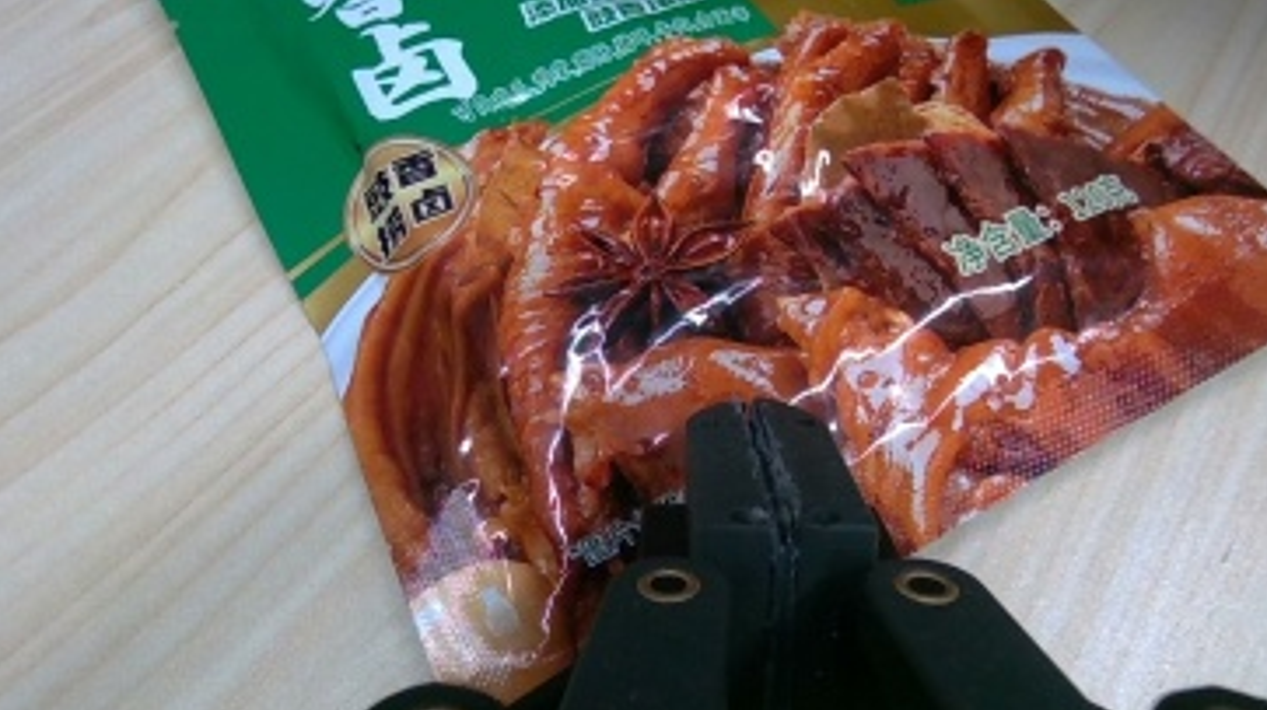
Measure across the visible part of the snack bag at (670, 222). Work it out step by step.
Physical span ≈ 15.7 cm
Endpoints: (331, 359), (1100, 49)
Apparent span = √((1100 − 331)² + (359 − 49)²) = 829 px
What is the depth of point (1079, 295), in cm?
12.4
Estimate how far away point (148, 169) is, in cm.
14.5
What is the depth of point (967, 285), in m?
0.122
